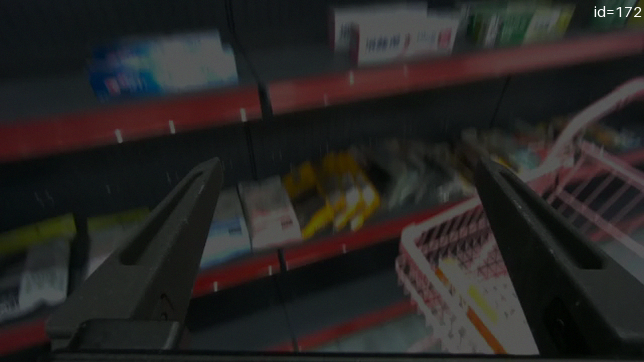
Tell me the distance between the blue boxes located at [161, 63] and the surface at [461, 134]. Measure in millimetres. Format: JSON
{"answer_mm": 981}

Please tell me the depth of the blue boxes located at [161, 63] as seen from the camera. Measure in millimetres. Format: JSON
{"answer_mm": 475}

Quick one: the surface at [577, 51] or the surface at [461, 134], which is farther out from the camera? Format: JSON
{"answer": "surface at [461, 134]"}

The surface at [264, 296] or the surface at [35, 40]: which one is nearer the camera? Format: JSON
{"answer": "surface at [35, 40]"}

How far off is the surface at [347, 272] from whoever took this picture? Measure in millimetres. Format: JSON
{"answer_mm": 1173}

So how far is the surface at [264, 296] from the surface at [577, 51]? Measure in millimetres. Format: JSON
{"answer_mm": 1061}

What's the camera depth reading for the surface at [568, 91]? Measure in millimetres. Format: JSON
{"answer_mm": 1235}

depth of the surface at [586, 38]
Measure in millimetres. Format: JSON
{"answer_mm": 699}

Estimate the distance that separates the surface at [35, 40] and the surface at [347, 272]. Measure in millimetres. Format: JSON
{"answer_mm": 1021}

